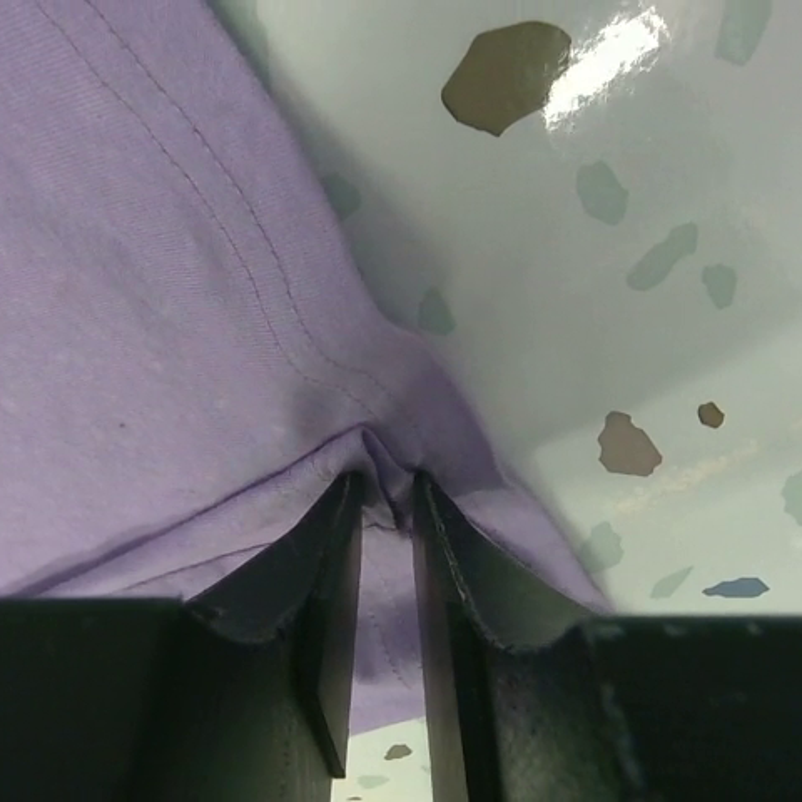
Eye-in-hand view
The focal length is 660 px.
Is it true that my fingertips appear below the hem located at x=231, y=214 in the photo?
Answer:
yes
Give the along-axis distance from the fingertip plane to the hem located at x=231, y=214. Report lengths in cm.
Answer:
1.6
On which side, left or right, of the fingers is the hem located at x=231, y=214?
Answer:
left
